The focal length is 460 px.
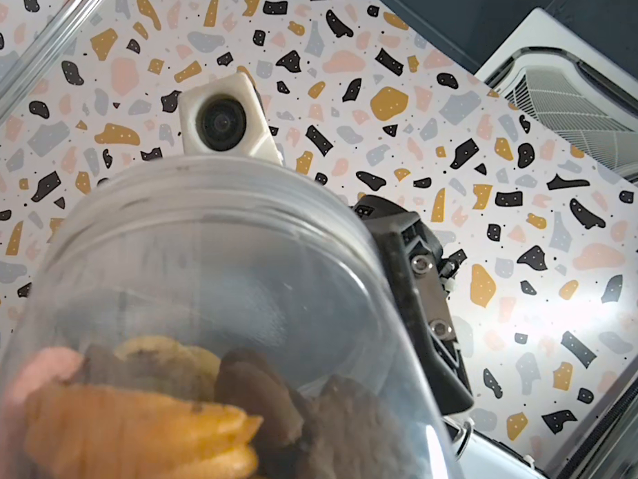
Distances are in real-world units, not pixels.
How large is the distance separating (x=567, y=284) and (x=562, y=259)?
0.037 metres

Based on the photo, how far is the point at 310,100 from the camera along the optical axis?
79.9 cm

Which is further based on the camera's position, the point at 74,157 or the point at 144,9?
the point at 144,9

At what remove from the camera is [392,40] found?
0.846 meters

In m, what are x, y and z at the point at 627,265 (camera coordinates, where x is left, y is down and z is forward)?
(-0.460, 0.039, 0.848)

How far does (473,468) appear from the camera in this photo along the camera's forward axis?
0.362m

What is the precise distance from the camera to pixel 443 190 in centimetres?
81.8

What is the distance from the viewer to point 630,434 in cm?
75.0

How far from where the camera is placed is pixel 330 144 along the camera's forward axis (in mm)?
794

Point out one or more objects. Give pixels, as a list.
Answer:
- clear jar (205, 253)

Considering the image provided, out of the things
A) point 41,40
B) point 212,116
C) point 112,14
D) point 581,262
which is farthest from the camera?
point 581,262

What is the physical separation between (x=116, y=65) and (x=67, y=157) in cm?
16.9

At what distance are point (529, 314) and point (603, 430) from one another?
17.2cm

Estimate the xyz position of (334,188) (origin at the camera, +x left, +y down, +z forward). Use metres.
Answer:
(-0.016, -0.077, 0.782)

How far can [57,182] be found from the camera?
0.691 meters

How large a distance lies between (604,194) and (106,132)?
811 mm

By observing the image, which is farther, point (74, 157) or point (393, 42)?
point (393, 42)

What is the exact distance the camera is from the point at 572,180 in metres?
0.861
